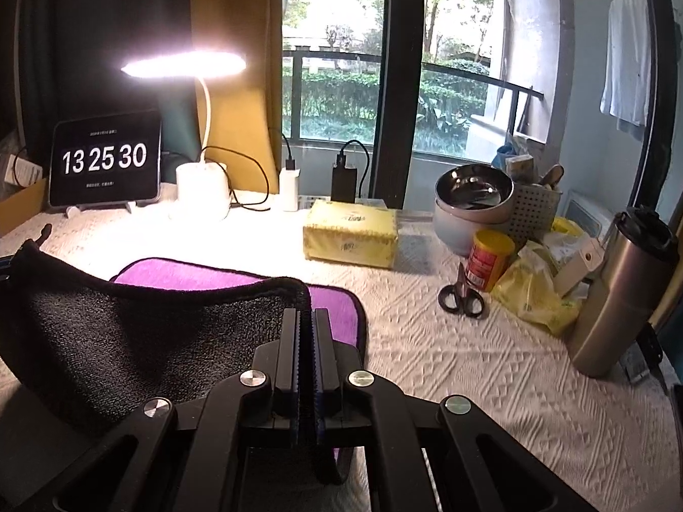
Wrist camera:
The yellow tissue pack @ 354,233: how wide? I'd put it at 4.7 inches.
